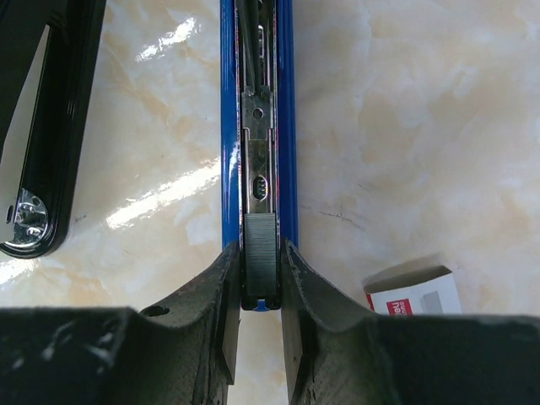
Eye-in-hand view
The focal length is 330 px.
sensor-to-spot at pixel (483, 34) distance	150 mm
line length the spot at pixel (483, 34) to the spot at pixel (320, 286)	144 mm
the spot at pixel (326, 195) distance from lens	160 mm
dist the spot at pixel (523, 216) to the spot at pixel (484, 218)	19 mm
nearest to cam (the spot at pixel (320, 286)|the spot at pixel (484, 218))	the spot at pixel (320, 286)
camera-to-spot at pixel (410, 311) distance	150 mm
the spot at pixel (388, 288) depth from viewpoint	163 mm
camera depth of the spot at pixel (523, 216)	159 mm
